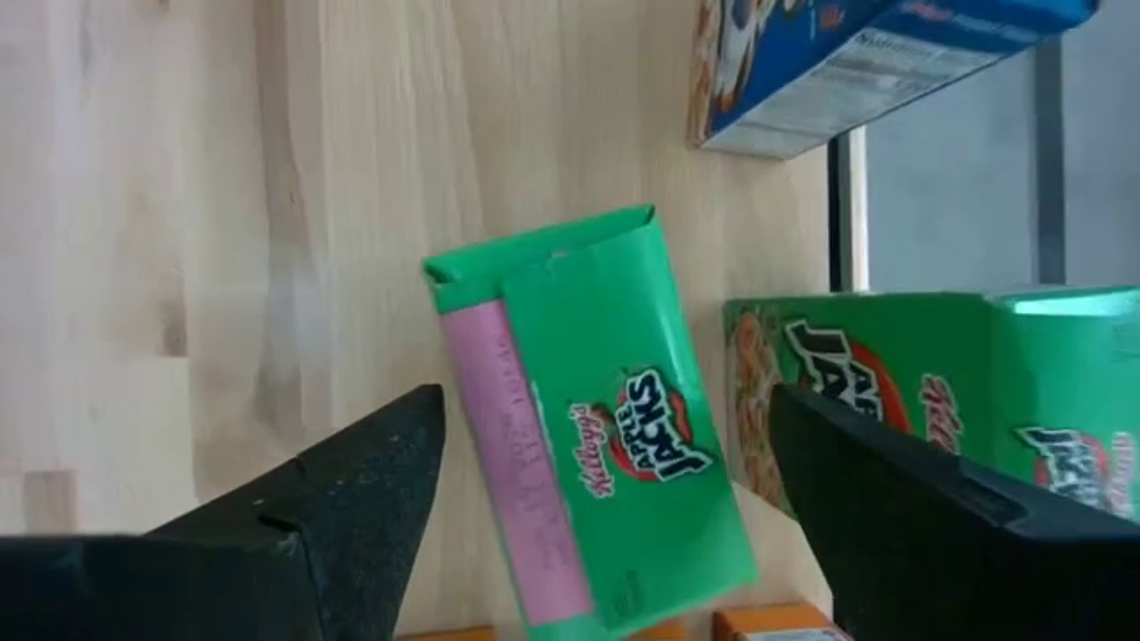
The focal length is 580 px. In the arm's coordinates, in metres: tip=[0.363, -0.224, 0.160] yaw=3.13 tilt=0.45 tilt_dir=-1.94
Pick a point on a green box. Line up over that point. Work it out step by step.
Green box: at (597, 446)
Where the gripper would land: (623, 414)
Gap right in the picture ≈ -0.007 m
Gap up in the picture ≈ -0.003 m
Picture right, in the arm's axes = (cos(yaw), sin(yaw)) = (cos(3.13), sin(3.13)) = (-1.000, 0.012)
Picture up, in the arm's axes = (-sin(yaw), cos(yaw)) = (-0.012, -1.000)
Move = gap right × picture right + gap up × picture up = -0.007 × (-1.000, 0.012) + (-0.003) × (-0.012, -1.000) = (0.007, 0.003) m
Goal = tip + move = (0.363, -0.224) + (0.007, 0.003) = (0.370, -0.221) m
Distance to move = √(0.007² + 0.003²) = 0.008 m
Lined up already (within 0.02 m)? 0.008 < 0.02, so yes
